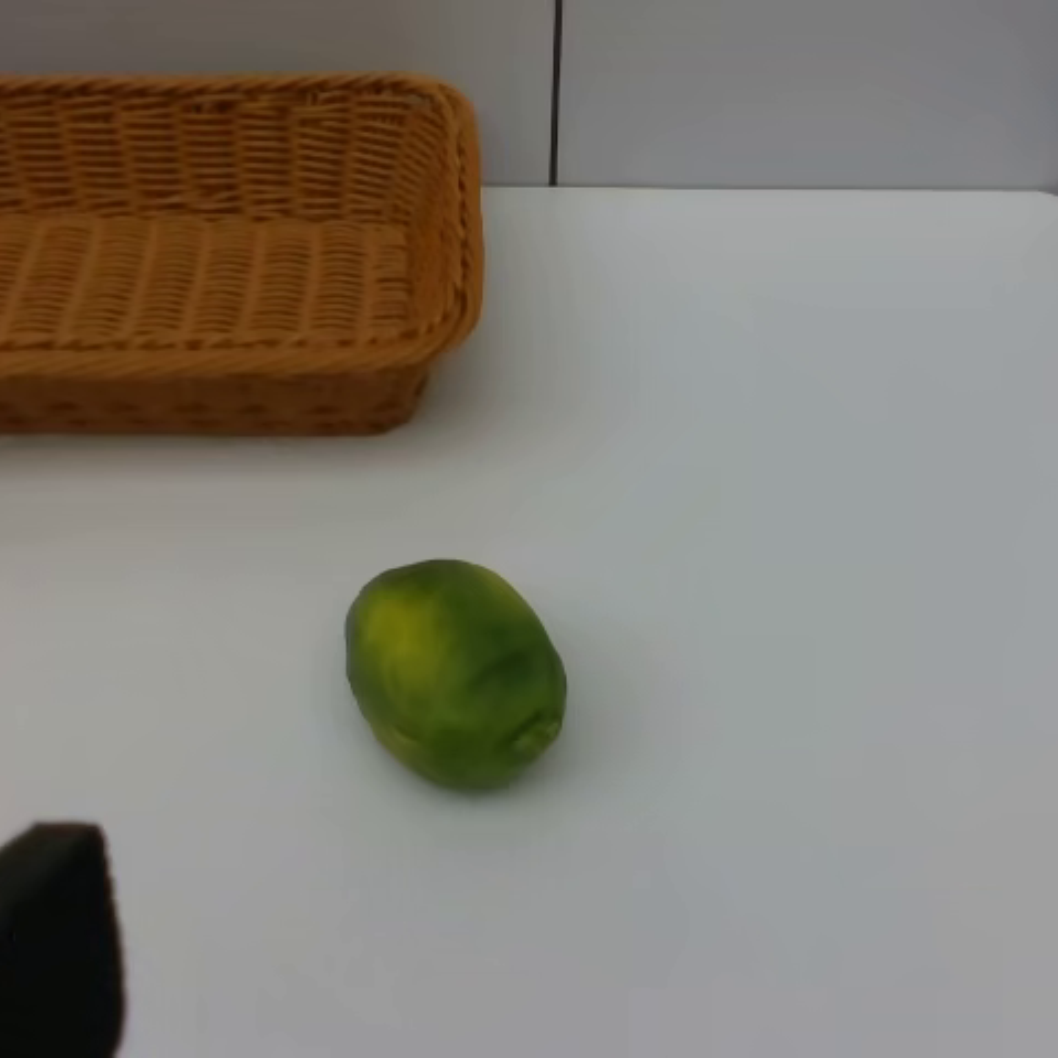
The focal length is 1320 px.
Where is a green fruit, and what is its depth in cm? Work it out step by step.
Position in the image: (457, 673)
Endpoints: (377, 577), (528, 765)
Apparent size = sqrt((528 - 377)^2 + (765 - 577)^2) = 241 px
True size ≈ 7.8 cm
Distance from the camera = focal length * true size / apparent size = 1320 * 7.8 / 241 = 42.7 cm
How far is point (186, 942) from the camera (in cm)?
38.9
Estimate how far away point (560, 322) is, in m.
0.607
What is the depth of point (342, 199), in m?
0.633
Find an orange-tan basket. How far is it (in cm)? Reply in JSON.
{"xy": [139, 278], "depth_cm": 59.3}
